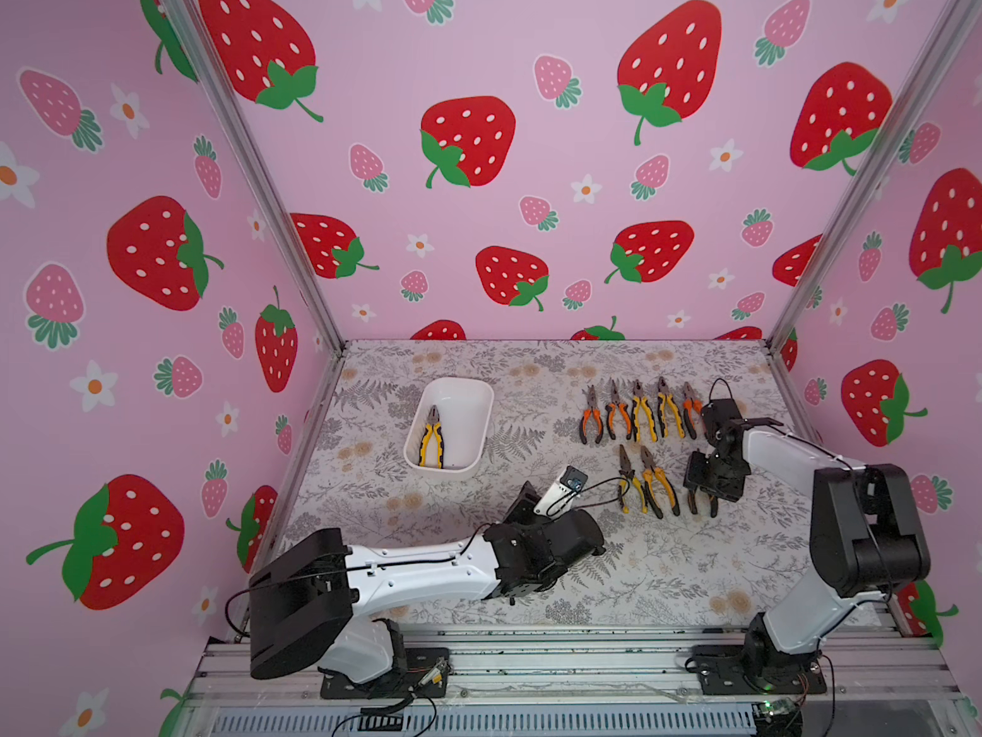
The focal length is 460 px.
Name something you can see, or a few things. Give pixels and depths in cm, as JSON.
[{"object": "orange black pliers in box", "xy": [609, 409], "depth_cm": 108.8}, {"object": "white plastic storage box", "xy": [464, 405], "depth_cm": 109.1}, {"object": "aluminium rail frame", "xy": [551, 683], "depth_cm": 74.6}, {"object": "yellow black combination pliers", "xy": [433, 426], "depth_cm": 104.8}]
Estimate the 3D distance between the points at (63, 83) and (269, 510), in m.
0.751
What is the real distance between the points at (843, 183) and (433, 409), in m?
0.993
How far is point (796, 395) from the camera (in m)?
1.184
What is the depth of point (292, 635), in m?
0.417
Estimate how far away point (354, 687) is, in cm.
62.4
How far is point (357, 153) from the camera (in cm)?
89.6
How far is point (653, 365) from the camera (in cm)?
119.0
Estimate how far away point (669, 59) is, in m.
0.781
